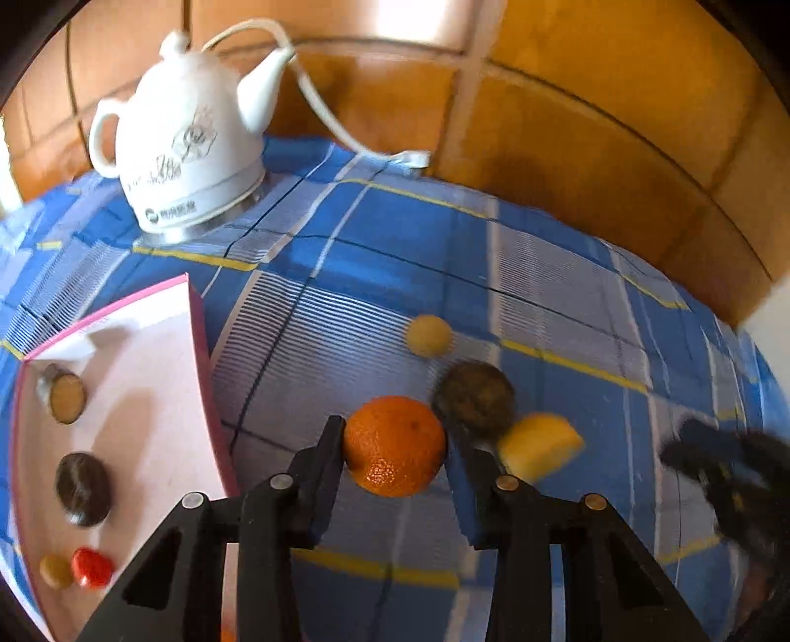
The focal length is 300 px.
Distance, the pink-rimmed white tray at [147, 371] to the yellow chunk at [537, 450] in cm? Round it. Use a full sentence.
The actual distance between the pink-rimmed white tray at [147, 371] and the yellow chunk at [537, 450] is close to 24 centimeters.
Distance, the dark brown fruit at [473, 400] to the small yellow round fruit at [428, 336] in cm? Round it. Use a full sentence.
The actual distance between the dark brown fruit at [473, 400] and the small yellow round fruit at [428, 336] is close to 5 centimeters.
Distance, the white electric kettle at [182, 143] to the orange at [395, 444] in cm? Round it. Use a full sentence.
The actual distance between the white electric kettle at [182, 143] and the orange at [395, 444] is close to 25 centimeters.
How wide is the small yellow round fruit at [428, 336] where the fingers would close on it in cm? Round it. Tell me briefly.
The small yellow round fruit at [428, 336] measures 3 centimeters across.
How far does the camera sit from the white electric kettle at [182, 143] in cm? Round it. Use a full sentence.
From the viewpoint of this photo, the white electric kettle at [182, 143] is 15 centimeters away.
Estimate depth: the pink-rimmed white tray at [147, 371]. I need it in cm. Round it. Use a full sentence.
The depth of the pink-rimmed white tray at [147, 371] is 15 centimeters.
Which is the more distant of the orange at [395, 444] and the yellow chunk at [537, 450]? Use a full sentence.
Of the orange at [395, 444] and the yellow chunk at [537, 450], the one with the larger depth is the yellow chunk.
